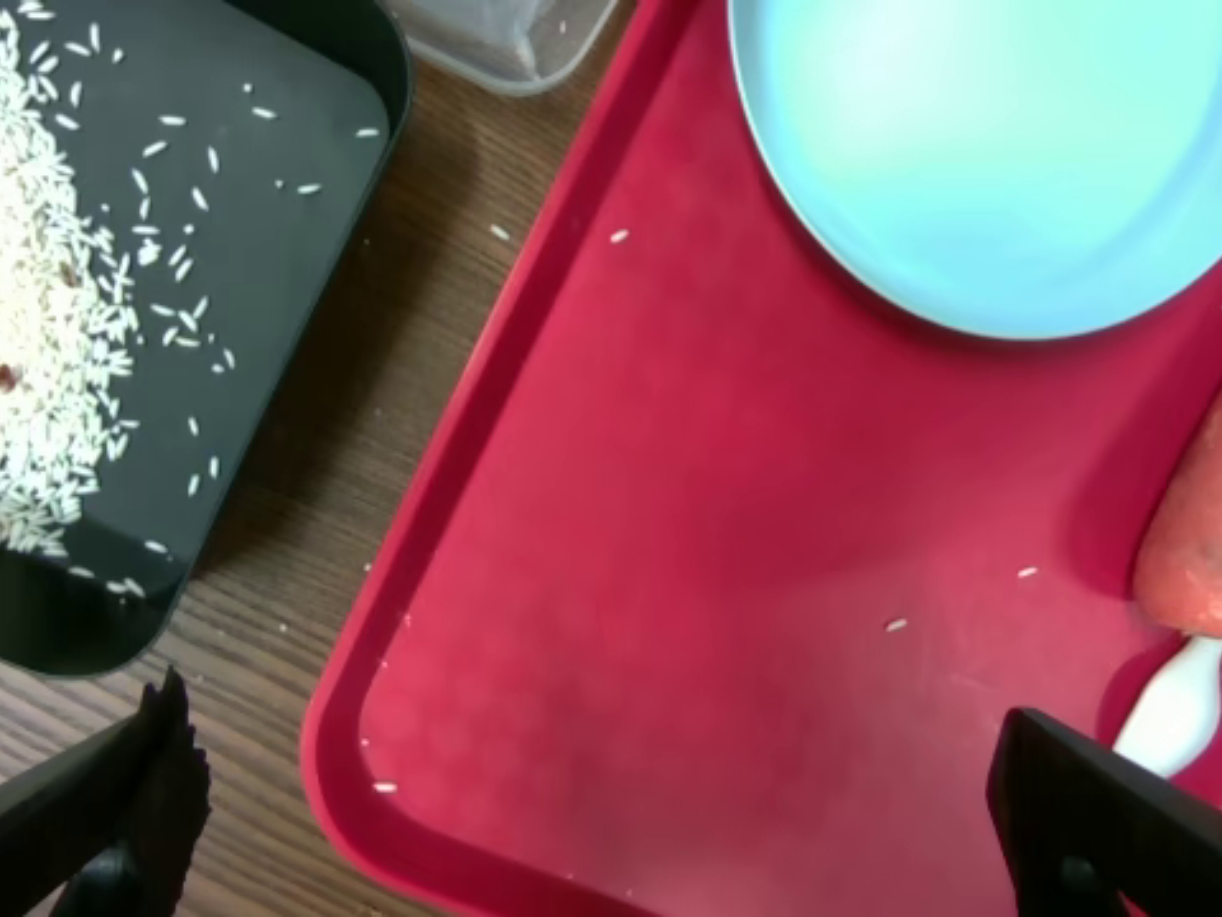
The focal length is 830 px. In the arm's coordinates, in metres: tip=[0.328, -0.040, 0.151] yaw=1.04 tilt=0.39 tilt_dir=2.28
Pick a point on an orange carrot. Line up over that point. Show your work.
Orange carrot: at (1215, 538)
Where the gripper would land: (524, 523)
Error right in the image ≈ 0.211 m
Error up in the image ≈ -0.002 m
Image right, in the arm's axes = (cos(yaw), sin(yaw)) = (cos(1.04), sin(1.04)) = (0.506, 0.862)
Image up, in the arm's axes = (-sin(yaw), cos(yaw)) = (-0.862, 0.506)
Move = error right × image right + error up × image up = 0.211 × (0.506, 0.862) + (-0.002) × (-0.862, 0.506) = (0.108, 0.181) m
Goal = tip + move = (0.328, -0.040) + (0.108, 0.181) = (0.436, 0.141) m
Length of the move = √(0.108² + 0.181²) = 0.211 m
Lined up before moving (within 0.02 m)? 0.211 ≥ 0.02, so no
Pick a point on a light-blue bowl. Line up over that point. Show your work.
Light-blue bowl: at (1029, 151)
Where the gripper would land: (524, 523)
Error right in the image ≈ 0.158 m
Error up in the image ≈ 0.118 m
Image right, in the arm's axes = (cos(yaw), sin(yaw)) = (cos(1.04), sin(1.04)) = (0.506, 0.862)
Image up, in the arm's axes = (-sin(yaw), cos(yaw)) = (-0.862, 0.506)
Move = error right × image right + error up × image up = 0.158 × (0.506, 0.862) + 0.118 × (-0.862, 0.506) = (-0.022, 0.196) m
Goal = tip + move = (0.328, -0.040) + (-0.022, 0.196) = (0.306, 0.156) m
Length of the move = √((-0.022)² + 0.196²) = 0.197 m
Lined up before moving (within 0.02 m)? 0.197 ≥ 0.02, so no
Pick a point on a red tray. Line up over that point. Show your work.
Red tray: at (752, 469)
Where the gripper would land: (524, 523)
Error right in the image ≈ 0.072 m
Error up in the image ≈ 0.016 m
Image right, in the arm's axes = (cos(yaw), sin(yaw)) = (cos(1.04), sin(1.04)) = (0.506, 0.862)
Image up, in the arm's axes = (-sin(yaw), cos(yaw)) = (-0.862, 0.506)
Move = error right × image right + error up × image up = 0.072 × (0.506, 0.862) + 0.016 × (-0.862, 0.506) = (0.023, 0.070) m
Goal = tip + move = (0.328, -0.040) + (0.023, 0.070) = (0.351, 0.030) m
Length of the move = √(0.023² + 0.070²) = 0.074 m
Lined up before moving (within 0.02 m)? 0.074 ≥ 0.02, so no
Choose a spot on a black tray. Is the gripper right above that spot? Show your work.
Black tray: at (316, 52)
Where the gripper would land: (524, 523)
Error right in the image ≈ -0.059 m
Error up in the image ≈ 0.134 m
Image right, in the arm's axes = (cos(yaw), sin(yaw)) = (cos(1.04), sin(1.04)) = (0.506, 0.862)
Image up, in the arm's axes = (-sin(yaw), cos(yaw)) = (-0.862, 0.506)
Move = error right × image right + error up × image up = -0.059 × (0.506, 0.862) + 0.134 × (-0.862, 0.506) = (-0.145, 0.017) m
Goal = tip + move = (0.328, -0.040) + (-0.145, 0.017) = (0.183, -0.023) m
Length of the move = √((-0.145)² + 0.017²) = 0.146 m
Lined up (within 0.02 m)? 0.146 ≥ 0.02, so no
